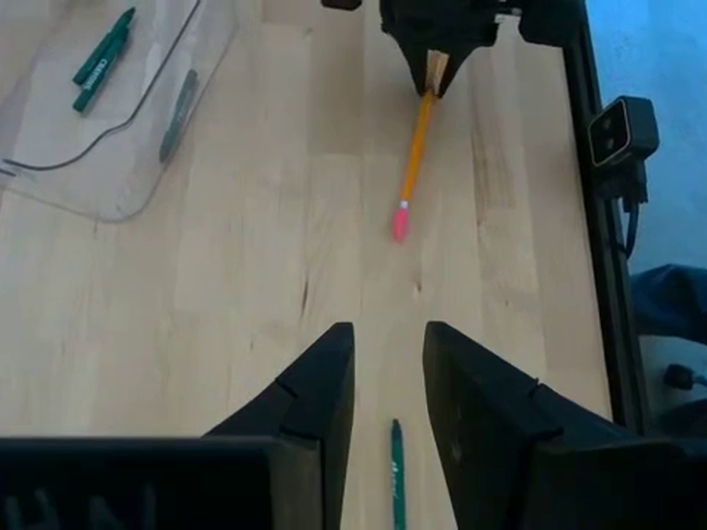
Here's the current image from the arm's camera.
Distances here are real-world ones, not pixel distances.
Q1. How far is the point at x=396, y=352 to the point at x=461, y=393? A rough figure will do.
A1. about 28 cm

Q2. Would you say the point at x=52, y=283 or the point at x=159, y=102 is farther from the camera?
A2. the point at x=159, y=102

Q3. Need depth of the point at x=323, y=99 from the camera. A rough figure will do.
A3. about 42 cm

Q4. Depth to the point at x=461, y=393, please. A rough figure will do.
A4. about 8 cm

Q5. What depth would a depth sensor at the camera report for the point at x=685, y=367? A rough figure will do.
A5. about 112 cm

Q6. does the camera sit more than 210 cm from the point at x=659, y=206
A6. no

